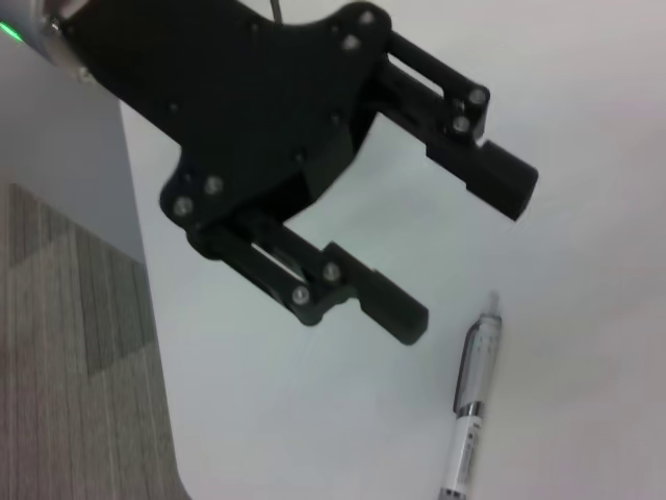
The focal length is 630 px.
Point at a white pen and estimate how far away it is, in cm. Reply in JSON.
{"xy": [482, 341], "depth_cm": 30.6}
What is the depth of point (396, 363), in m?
0.324
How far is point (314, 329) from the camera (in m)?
0.355
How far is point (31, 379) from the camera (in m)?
1.571
